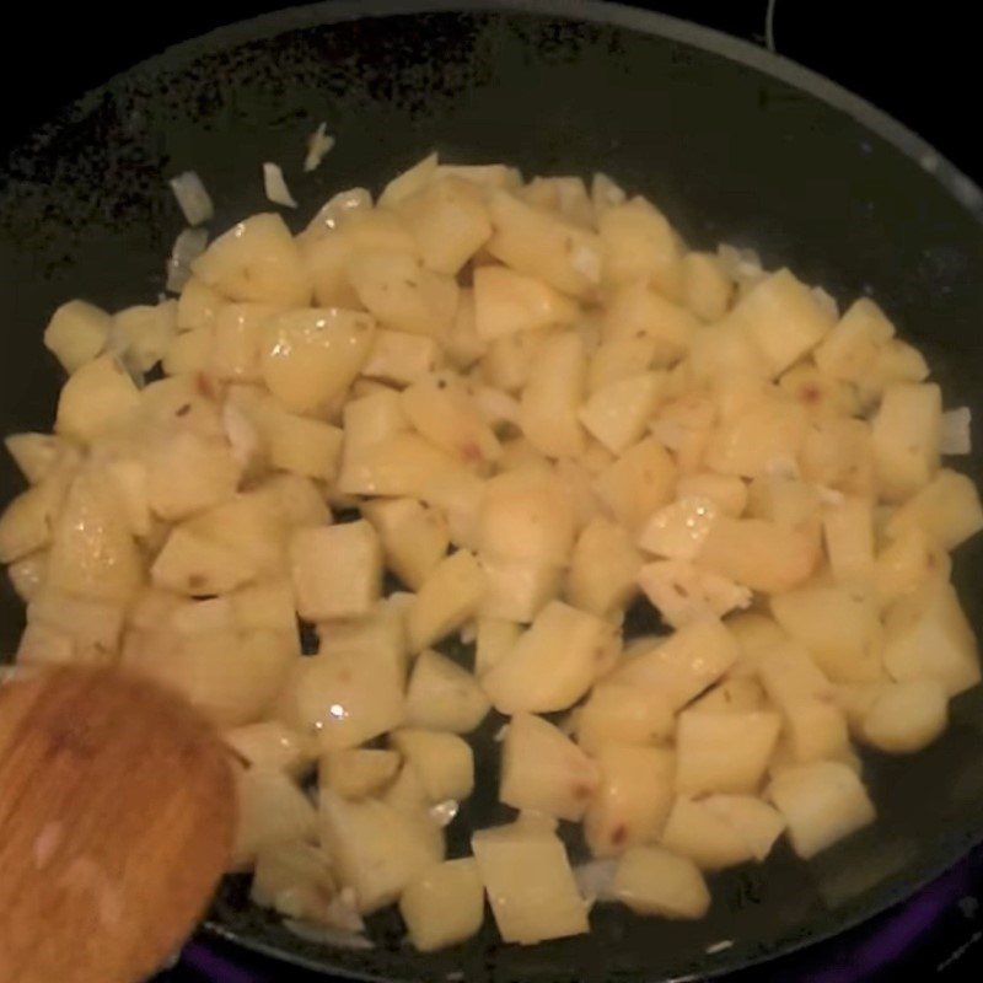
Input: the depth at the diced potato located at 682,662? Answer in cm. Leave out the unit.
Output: 45.4
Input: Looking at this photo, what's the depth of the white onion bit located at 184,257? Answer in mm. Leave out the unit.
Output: 513
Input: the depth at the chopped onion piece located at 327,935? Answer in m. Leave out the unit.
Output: 0.414
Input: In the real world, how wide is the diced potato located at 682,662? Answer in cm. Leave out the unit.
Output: 1.4
